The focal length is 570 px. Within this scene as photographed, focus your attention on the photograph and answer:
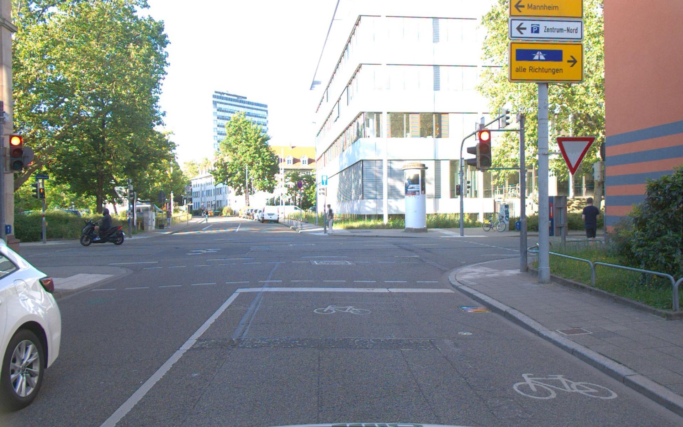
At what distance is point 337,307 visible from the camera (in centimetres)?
930

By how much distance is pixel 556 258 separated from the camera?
12705mm

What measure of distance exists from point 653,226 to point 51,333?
344 inches

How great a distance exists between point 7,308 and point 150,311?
4.73 meters

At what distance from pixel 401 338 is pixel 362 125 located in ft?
134

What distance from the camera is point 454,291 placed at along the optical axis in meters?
11.4

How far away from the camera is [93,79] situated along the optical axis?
32399 mm

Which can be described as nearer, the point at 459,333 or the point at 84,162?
the point at 459,333

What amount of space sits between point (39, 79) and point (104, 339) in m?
25.5

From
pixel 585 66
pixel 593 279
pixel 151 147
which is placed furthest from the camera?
pixel 151 147

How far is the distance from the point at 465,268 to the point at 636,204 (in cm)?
585

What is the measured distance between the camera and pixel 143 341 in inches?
279

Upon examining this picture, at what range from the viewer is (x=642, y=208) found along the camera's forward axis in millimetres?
9567

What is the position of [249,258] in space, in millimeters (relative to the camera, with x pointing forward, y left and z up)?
(18154, 3075, -1463)

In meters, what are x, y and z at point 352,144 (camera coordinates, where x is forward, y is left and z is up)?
(53.46, -0.48, 5.82)

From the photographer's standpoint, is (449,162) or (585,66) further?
(449,162)

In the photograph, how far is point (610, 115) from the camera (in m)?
17.1

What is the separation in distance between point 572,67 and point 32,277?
32.7 ft

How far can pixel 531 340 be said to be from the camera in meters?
7.20

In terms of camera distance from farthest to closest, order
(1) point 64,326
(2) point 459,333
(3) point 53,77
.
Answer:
(3) point 53,77 > (2) point 459,333 > (1) point 64,326

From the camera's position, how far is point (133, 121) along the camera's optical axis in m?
39.1

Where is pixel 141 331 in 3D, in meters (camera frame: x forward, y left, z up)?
(7.63, 2.73, -1.53)
